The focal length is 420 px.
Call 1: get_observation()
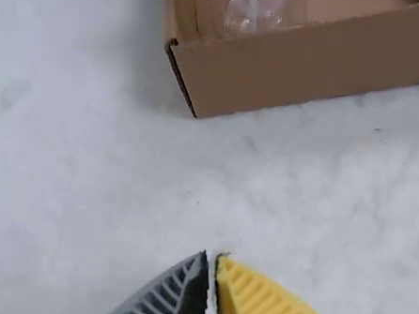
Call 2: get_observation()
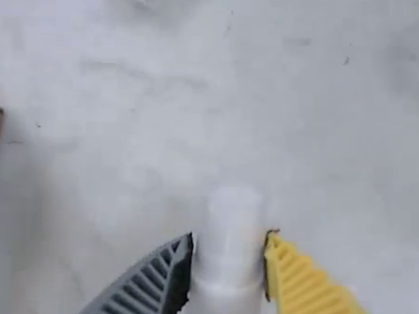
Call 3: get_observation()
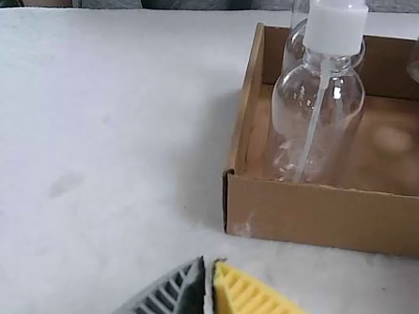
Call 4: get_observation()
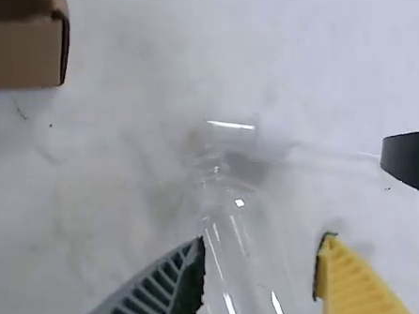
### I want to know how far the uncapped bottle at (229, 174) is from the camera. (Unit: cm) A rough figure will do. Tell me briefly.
23 centimetres or so.

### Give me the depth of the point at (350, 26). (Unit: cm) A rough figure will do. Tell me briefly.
It's 31 centimetres away.

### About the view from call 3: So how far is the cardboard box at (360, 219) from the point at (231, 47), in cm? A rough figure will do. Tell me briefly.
Straight line: 25 centimetres.

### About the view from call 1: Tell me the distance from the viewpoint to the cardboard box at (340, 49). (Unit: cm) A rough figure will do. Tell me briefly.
Maybe 19 centimetres.

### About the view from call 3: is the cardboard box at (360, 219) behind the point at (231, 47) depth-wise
no

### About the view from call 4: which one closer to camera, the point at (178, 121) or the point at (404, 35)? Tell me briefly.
The nearer one is the point at (178, 121).

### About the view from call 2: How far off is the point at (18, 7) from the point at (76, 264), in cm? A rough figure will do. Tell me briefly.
Best guess: 11 centimetres.

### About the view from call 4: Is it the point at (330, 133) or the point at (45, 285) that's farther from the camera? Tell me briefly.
The point at (330, 133) is further away.

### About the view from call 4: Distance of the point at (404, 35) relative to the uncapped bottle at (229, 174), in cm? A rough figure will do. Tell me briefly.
21 centimetres or so.

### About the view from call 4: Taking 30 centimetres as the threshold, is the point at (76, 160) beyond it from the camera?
no

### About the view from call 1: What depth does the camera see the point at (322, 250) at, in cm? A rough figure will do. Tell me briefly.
I'd say 17 centimetres.

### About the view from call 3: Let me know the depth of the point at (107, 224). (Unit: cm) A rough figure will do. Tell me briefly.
That's 26 centimetres.

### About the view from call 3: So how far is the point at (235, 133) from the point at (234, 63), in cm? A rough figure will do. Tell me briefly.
Best guess: 18 centimetres.

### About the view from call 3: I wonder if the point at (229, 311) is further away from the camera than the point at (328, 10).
no

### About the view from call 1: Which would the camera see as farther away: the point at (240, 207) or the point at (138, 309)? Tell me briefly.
The point at (240, 207) is farther.

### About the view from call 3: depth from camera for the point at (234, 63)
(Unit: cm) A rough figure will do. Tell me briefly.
It's 39 centimetres away.

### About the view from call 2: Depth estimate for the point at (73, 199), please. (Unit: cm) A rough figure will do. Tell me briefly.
Approximately 18 centimetres.

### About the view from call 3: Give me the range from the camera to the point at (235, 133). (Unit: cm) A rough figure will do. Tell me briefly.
It's about 23 centimetres away.

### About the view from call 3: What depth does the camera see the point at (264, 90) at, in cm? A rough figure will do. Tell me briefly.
Estimated at 36 centimetres.

